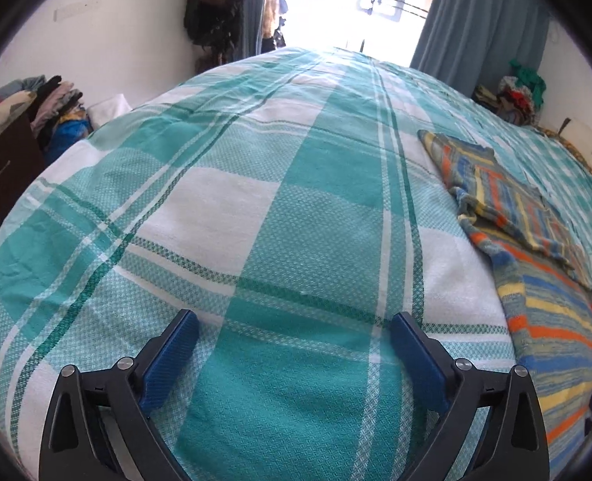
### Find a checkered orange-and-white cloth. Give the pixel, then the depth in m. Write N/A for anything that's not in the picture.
N/A

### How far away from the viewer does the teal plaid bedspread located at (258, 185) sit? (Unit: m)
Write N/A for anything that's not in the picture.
about 0.150 metres

